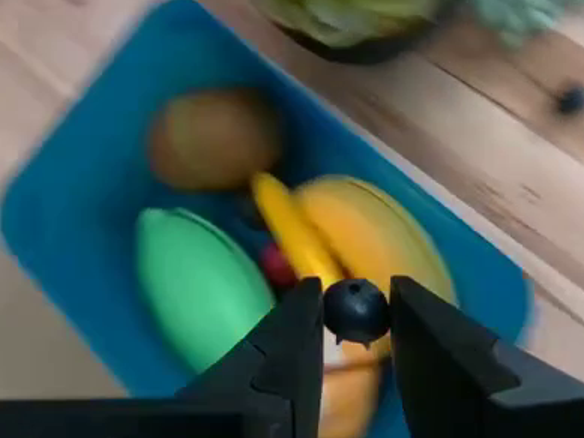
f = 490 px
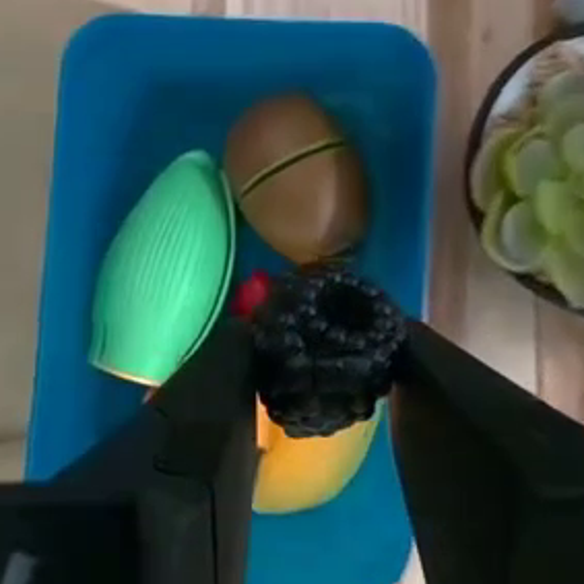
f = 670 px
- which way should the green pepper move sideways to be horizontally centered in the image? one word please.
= right
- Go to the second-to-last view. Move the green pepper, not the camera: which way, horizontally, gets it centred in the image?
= right
